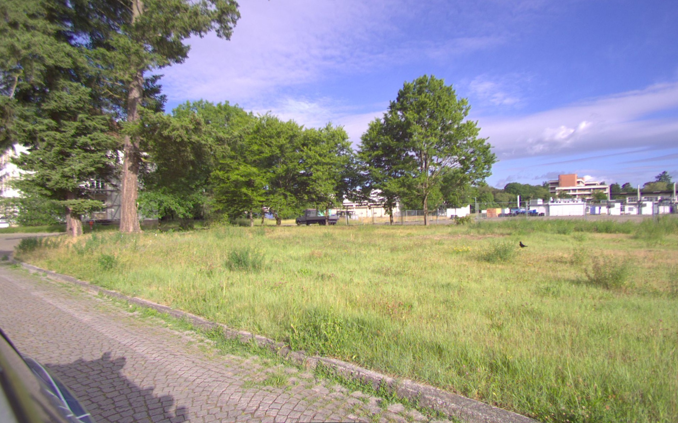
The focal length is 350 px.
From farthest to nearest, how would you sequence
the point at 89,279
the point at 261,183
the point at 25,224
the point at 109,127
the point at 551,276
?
the point at 25,224
the point at 261,183
the point at 109,127
the point at 89,279
the point at 551,276

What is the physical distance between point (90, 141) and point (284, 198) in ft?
61.1

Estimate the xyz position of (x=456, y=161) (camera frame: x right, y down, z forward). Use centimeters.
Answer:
(925, -358, 2650)

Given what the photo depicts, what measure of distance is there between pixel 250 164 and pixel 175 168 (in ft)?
33.5

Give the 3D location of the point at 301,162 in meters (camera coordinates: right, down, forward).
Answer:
(-3.14, -4.54, 34.18)

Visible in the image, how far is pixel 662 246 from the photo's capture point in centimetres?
1229

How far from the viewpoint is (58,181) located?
1818 cm

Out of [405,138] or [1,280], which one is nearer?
[1,280]

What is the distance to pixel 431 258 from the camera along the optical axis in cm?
1047

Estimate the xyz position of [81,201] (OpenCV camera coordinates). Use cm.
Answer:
(-1651, -58, 2301)

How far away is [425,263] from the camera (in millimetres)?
9131

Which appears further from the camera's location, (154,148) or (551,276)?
(154,148)

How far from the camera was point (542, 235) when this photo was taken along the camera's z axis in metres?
17.2

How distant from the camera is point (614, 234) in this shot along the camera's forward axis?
16.9 meters

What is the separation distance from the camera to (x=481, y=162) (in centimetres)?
2495

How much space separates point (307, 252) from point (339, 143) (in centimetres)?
2216

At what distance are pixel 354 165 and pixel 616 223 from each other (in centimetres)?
2081

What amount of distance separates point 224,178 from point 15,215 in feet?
107

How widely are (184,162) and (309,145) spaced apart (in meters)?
13.0

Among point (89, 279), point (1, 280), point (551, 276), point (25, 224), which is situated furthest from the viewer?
point (25, 224)

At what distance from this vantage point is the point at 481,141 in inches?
1019

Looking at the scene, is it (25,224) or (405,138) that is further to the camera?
(25,224)

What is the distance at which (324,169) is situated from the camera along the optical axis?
3147cm
